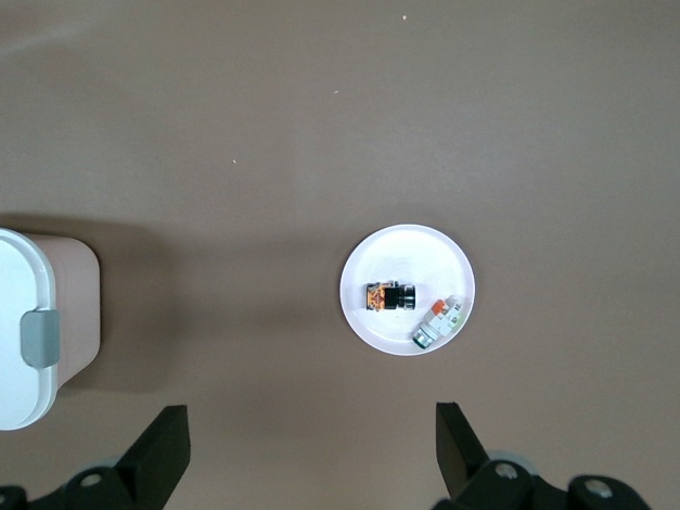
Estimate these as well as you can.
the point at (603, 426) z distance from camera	604 mm.
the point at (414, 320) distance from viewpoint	594 mm.
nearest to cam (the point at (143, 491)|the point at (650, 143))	The point at (143, 491).
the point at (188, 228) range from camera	597 mm.
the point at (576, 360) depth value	594 mm.
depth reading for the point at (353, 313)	591 mm.
